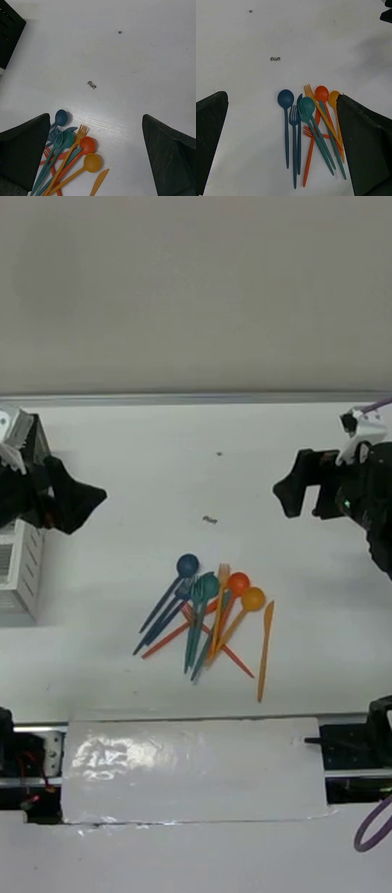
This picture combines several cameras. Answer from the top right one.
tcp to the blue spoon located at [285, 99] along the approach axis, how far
The forward distance from the fingertips along the gripper's pointing direction to the blue spoon located at [285, 99] is 17.9 centimetres.
